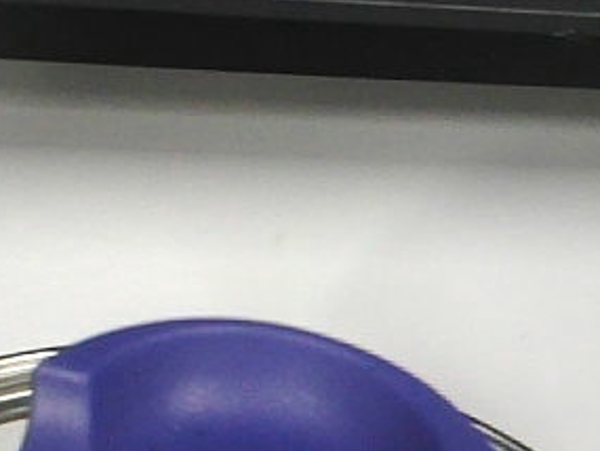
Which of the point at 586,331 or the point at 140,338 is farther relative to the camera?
the point at 586,331

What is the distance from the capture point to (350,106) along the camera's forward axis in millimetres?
370

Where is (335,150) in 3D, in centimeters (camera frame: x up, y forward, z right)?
(2.7, 37.5, 1.3)

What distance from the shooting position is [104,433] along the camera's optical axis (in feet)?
0.390

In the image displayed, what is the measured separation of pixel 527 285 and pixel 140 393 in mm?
304

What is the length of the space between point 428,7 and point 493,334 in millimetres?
165

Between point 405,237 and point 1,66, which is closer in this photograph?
point 1,66

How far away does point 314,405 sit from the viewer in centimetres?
13.1

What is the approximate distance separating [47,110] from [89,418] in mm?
248

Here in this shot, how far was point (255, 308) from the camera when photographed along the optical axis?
391 millimetres

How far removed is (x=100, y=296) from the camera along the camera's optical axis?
377 mm

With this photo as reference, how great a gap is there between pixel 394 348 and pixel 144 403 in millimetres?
290

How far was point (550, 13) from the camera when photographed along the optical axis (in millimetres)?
299

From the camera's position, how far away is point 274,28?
0.286 metres

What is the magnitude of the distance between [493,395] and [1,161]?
21.5cm

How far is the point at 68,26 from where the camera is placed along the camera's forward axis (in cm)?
27.8

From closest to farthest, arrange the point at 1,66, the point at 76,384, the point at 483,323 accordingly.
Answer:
the point at 76,384
the point at 1,66
the point at 483,323

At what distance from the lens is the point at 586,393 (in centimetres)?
43.3

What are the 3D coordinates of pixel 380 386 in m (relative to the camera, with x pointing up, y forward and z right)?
(-0.020, 0.130, 0.010)

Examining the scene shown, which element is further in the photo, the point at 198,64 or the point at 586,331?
the point at 586,331

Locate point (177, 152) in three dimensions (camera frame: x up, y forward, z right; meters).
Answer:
(0.025, 0.364, -0.043)

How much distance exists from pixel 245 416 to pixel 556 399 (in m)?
0.326

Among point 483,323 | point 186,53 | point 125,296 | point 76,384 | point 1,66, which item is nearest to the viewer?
point 76,384
